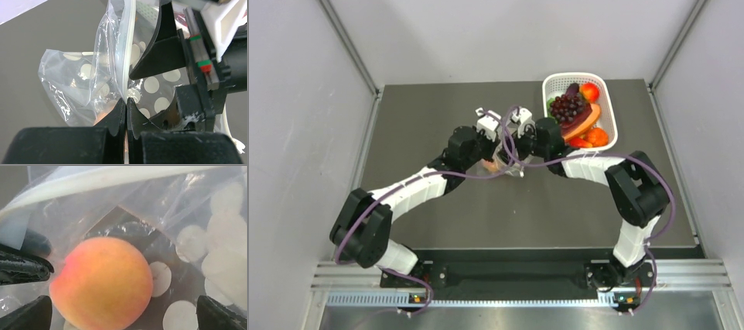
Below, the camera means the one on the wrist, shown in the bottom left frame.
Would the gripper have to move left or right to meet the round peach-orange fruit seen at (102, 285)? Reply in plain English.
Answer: Confirmed: left.
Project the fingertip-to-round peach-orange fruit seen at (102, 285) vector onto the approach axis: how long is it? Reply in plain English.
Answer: Roughly 3.3 cm.
